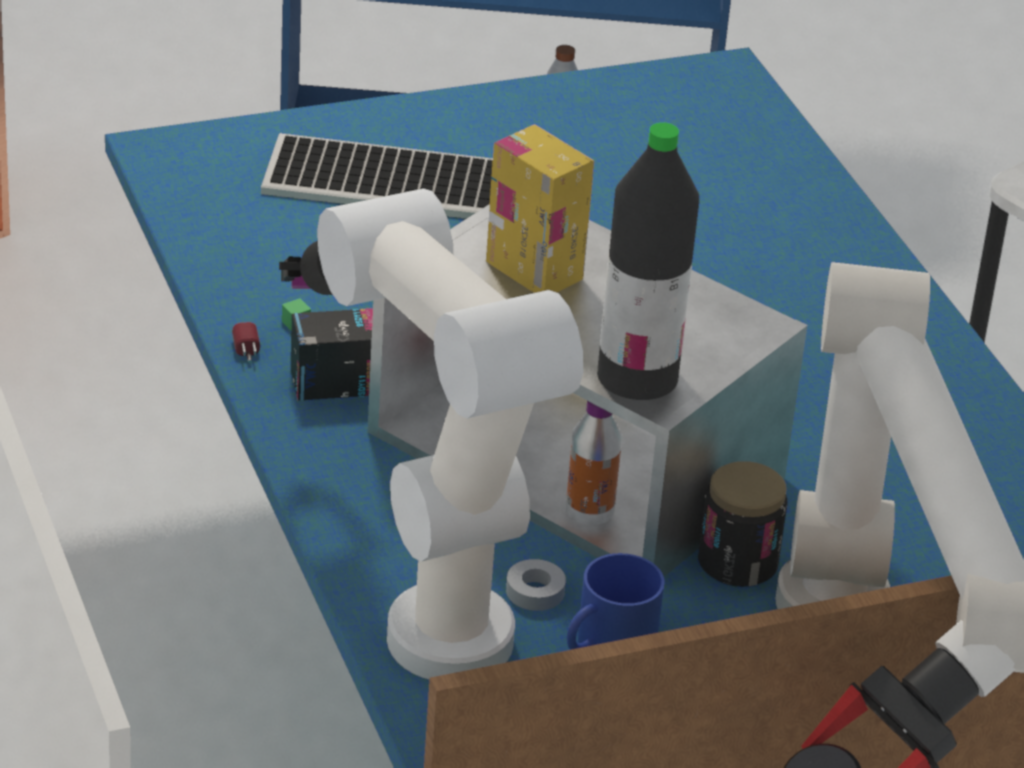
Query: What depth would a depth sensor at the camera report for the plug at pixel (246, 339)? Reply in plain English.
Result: The camera is 3.71 m from the plug at pixel (246, 339).
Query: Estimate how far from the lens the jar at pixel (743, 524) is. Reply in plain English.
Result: Approximately 3.38 m.
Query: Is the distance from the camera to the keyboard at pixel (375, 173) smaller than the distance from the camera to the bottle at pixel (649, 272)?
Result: no
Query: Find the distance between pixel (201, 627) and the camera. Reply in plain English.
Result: 4.29 m or so.
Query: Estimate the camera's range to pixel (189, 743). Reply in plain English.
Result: That's 4.11 m.
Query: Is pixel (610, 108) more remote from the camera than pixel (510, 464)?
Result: yes
